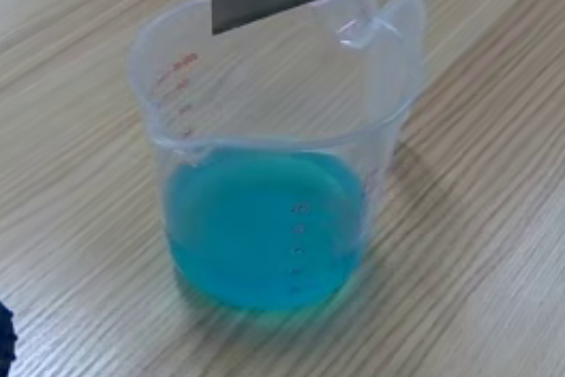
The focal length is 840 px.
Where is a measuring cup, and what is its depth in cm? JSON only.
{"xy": [272, 116], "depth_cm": 33.2}
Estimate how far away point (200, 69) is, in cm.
30.1
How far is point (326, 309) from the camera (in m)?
0.310
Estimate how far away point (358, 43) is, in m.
0.298
